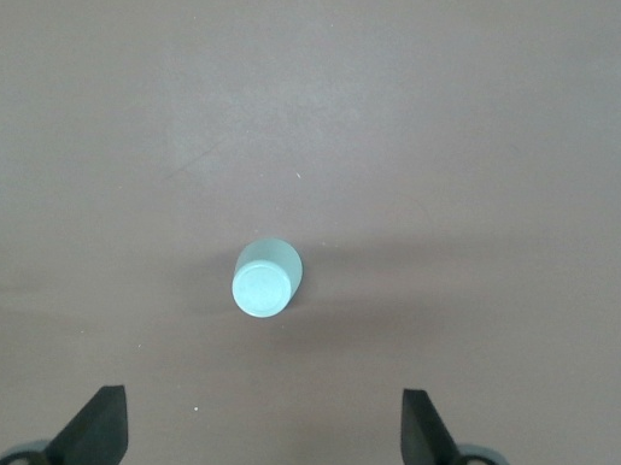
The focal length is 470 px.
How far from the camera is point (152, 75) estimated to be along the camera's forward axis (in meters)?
0.495

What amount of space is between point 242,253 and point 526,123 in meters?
0.335

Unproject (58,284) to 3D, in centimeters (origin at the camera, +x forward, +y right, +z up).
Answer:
(52.5, -28.9, -6.0)

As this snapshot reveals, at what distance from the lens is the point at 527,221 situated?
51.7cm

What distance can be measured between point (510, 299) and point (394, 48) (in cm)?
30.4

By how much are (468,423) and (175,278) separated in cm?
37.9

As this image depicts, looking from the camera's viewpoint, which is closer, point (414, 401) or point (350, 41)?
point (414, 401)

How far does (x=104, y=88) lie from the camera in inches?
19.54

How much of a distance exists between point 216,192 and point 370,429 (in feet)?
1.079

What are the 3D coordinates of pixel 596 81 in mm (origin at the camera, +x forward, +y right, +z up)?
(497, 303, 161)

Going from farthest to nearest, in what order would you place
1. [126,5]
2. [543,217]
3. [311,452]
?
[311,452] > [543,217] > [126,5]

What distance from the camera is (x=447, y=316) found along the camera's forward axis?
53.1cm

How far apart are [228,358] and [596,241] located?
0.433 metres

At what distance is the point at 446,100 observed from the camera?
0.499 metres

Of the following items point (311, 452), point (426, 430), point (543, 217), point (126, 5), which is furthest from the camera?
point (311, 452)

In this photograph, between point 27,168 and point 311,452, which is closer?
point 27,168

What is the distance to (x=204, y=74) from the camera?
49.5 cm

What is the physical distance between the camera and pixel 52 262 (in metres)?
0.522

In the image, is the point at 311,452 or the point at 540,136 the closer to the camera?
the point at 540,136

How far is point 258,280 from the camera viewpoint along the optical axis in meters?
0.435

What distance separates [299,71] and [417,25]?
0.132m

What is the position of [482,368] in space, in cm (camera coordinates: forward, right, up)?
(53.9, 19.8, -15.6)

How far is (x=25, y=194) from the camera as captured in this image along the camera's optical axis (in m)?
0.511
